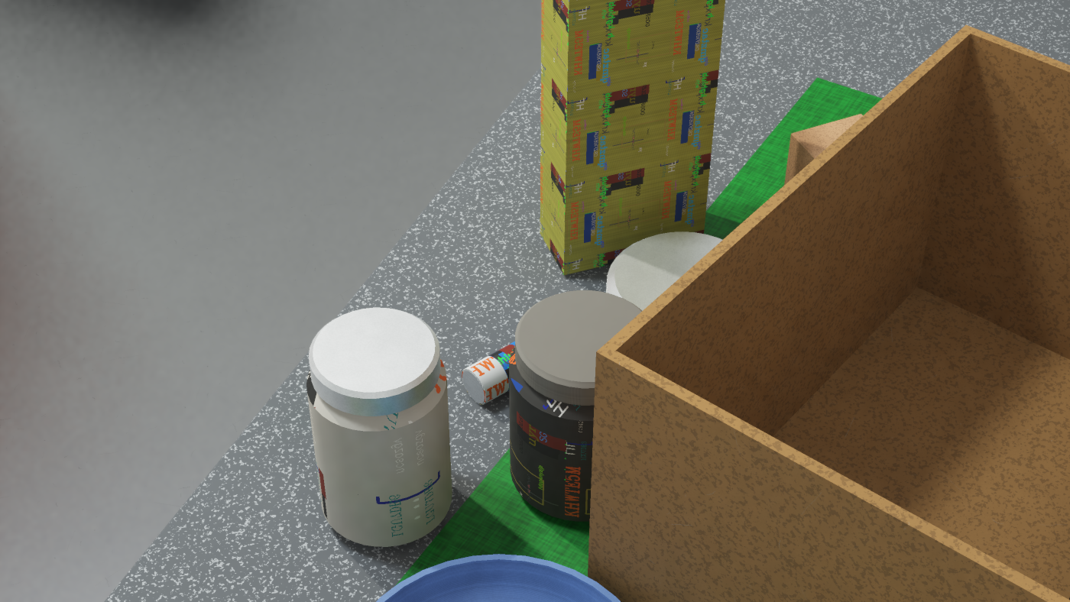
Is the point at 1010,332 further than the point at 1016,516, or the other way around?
the point at 1010,332

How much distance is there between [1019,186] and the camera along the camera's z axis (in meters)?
0.853

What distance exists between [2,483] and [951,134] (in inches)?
44.09

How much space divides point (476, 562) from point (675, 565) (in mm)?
95

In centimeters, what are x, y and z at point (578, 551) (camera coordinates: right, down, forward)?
(2.1, 11.9, 79.9)

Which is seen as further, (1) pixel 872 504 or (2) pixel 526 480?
(2) pixel 526 480

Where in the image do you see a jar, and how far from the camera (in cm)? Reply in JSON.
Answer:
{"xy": [380, 426], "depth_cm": 74.0}

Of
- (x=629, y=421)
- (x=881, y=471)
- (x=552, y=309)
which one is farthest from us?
(x=881, y=471)

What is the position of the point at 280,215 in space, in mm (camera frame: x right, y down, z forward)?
(-298, -100, 1970)

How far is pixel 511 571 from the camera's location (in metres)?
0.745

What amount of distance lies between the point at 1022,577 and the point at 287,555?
0.364 meters

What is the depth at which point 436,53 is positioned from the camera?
87.40 inches

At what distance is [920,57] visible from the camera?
1111mm

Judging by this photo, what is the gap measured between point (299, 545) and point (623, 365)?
231mm

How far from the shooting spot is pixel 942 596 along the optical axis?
600 millimetres

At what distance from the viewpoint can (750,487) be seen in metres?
0.639

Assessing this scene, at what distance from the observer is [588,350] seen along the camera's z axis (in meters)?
0.763

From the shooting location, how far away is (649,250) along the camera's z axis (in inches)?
35.78
